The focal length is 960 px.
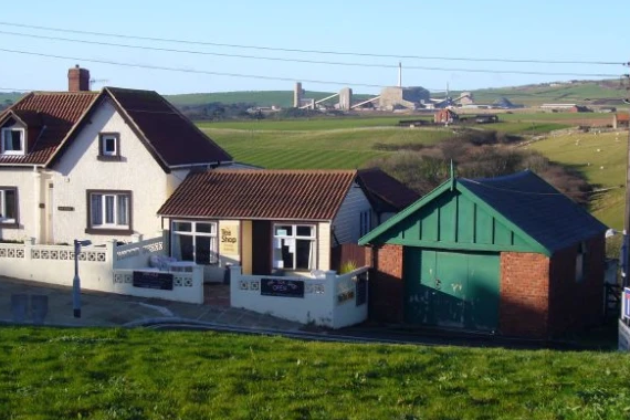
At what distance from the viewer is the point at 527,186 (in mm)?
30650

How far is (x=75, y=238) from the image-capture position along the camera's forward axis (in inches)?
1349

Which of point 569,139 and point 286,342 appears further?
point 569,139

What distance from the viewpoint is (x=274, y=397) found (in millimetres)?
11046

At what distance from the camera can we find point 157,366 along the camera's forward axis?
42.0 ft

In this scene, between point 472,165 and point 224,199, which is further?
point 472,165

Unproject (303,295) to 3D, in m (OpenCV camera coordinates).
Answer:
(-0.32, 2.37, 26.43)

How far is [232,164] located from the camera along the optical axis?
3848 centimetres

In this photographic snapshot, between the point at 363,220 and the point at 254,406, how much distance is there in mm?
22513

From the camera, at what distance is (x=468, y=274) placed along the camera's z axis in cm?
2630

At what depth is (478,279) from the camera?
1030 inches

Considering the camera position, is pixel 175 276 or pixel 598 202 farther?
pixel 598 202

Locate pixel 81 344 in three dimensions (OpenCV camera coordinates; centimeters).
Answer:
(-354, 203, 1445)

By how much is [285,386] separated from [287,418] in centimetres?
156

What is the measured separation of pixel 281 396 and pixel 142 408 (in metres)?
1.61

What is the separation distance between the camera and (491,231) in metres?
25.7

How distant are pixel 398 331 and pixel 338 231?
5195 millimetres

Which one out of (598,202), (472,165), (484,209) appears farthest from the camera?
(472,165)

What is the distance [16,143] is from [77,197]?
12.5 ft

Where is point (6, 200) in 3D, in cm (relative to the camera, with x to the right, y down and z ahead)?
(-1158, -35, 3571)

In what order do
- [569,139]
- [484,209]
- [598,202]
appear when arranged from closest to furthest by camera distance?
1. [484,209]
2. [598,202]
3. [569,139]

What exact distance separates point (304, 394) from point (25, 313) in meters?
13.1

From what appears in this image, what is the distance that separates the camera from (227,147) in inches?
3122
